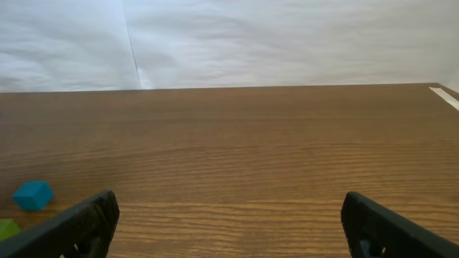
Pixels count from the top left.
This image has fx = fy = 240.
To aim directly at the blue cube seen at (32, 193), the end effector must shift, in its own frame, down.
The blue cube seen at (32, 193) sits 32 centimetres from the gripper's fingertips.
